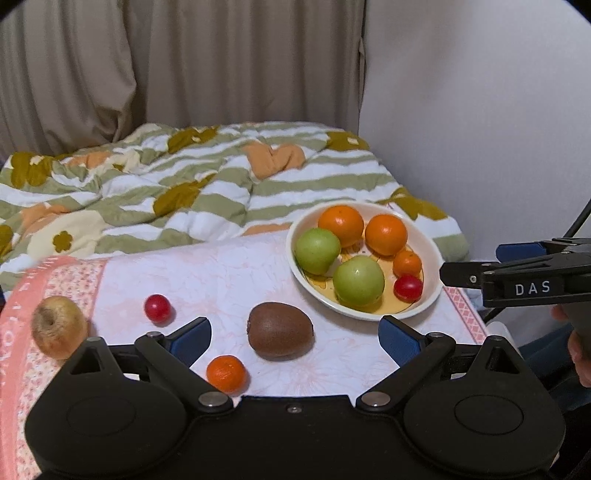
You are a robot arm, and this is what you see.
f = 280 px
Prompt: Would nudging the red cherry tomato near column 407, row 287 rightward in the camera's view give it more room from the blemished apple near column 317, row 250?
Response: yes

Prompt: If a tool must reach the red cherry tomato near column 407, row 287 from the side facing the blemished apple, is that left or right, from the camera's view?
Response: left

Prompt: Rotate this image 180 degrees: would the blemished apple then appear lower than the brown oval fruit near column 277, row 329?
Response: yes

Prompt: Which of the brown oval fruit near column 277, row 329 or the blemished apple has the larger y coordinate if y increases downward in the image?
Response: the brown oval fruit

